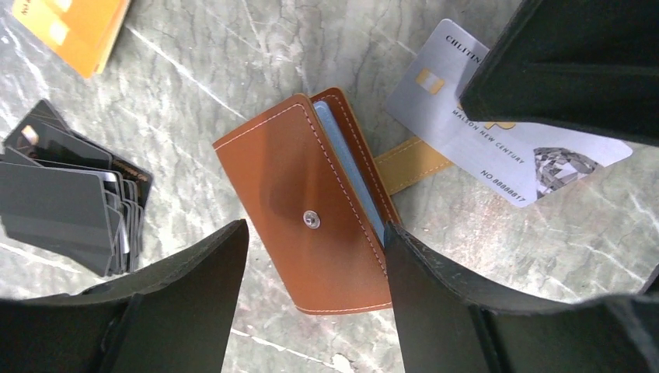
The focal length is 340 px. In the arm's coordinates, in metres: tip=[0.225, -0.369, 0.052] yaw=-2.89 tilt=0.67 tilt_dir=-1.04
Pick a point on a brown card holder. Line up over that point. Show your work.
Brown card holder: at (287, 175)
Where the gripper would land: (315, 226)
Error right in the image ~ -0.013 m
Error up in the image ~ 0.023 m
Image right, in the arm's axes = (cos(yaw), sin(yaw)) = (cos(-2.89), sin(-2.89)) = (-0.969, -0.249)
Image up, in the arm's axes = (-sin(yaw), cos(yaw)) = (0.249, -0.969)
Move = error right * image right + error up * image up = -0.013 * (-0.969, -0.249) + 0.023 * (0.249, -0.969) = (0.018, -0.019) m
Goal = tip + move = (0.225, -0.369) + (0.018, -0.019) = (0.243, -0.388) m
Length of the move = sqrt(0.018**2 + (-0.019)**2) = 0.026 m
Already lined up (within 0.02 m)? 0.026 >= 0.02, so no
